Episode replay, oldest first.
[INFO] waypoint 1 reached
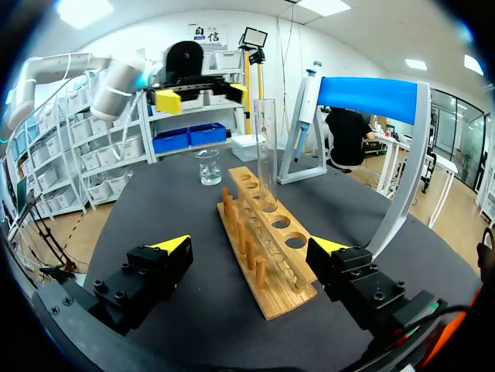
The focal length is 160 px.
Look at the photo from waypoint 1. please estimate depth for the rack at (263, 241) 0.23 metres
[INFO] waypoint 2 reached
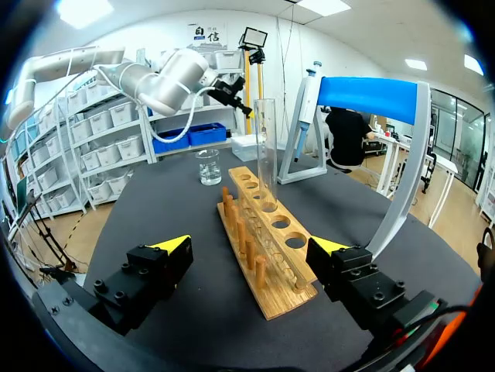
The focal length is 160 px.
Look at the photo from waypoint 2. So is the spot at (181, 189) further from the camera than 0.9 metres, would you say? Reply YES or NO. NO
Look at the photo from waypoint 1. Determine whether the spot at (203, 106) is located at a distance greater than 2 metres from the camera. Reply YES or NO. NO
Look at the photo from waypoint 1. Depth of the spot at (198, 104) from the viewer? 1.52 metres
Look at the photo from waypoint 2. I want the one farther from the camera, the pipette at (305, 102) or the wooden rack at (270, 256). the pipette
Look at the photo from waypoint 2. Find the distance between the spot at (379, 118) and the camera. 2.18 metres
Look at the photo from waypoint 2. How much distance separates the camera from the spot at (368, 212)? 0.28 metres
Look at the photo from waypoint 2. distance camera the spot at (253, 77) 2.04 metres
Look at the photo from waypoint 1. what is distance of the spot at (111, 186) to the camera 1.53 metres
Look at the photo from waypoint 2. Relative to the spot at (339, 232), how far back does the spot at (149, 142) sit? 1.27 metres
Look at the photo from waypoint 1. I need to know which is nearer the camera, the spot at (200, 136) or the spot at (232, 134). the spot at (200, 136)
